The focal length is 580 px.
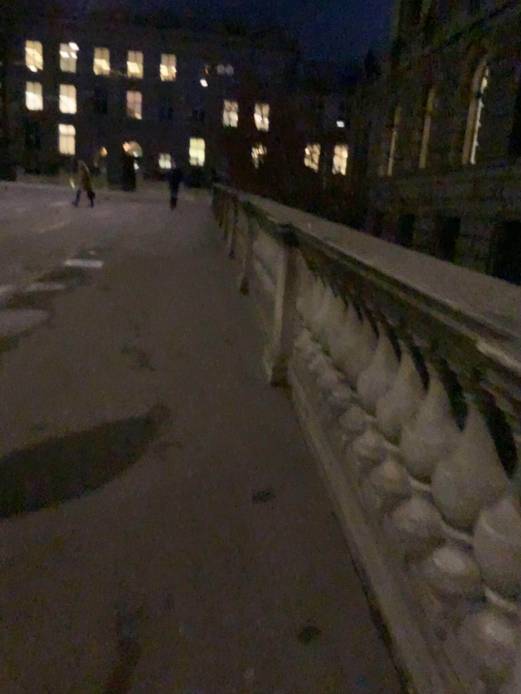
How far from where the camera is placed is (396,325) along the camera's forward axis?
6.15 ft

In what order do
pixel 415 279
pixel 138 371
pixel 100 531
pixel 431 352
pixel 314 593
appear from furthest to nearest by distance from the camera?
1. pixel 138 371
2. pixel 100 531
3. pixel 314 593
4. pixel 431 352
5. pixel 415 279

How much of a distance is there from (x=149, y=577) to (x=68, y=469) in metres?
0.87

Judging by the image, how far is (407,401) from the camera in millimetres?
1866

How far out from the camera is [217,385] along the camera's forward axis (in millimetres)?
3762

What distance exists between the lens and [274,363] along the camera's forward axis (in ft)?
12.6

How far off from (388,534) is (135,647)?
821 millimetres

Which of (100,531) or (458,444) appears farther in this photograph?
(100,531)

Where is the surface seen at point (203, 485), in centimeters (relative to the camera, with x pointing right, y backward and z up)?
(-24, -254, -64)

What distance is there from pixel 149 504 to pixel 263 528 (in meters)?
0.48

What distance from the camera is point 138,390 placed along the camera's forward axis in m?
3.60

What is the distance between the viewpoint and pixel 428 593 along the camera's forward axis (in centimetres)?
156

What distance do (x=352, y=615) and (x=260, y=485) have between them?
85 centimetres

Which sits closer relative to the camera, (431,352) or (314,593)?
(431,352)

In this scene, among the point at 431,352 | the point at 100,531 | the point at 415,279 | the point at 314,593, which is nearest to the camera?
the point at 415,279

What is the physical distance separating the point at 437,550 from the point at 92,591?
1073mm

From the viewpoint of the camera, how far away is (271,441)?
299cm

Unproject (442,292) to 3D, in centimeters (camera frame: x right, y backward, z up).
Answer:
(42, -134, 11)

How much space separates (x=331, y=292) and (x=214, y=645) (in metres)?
1.80

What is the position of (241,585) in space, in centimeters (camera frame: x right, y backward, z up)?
(-6, -192, -81)

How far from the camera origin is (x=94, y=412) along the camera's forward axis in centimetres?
325

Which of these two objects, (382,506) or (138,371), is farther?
(138,371)

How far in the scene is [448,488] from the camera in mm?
1518
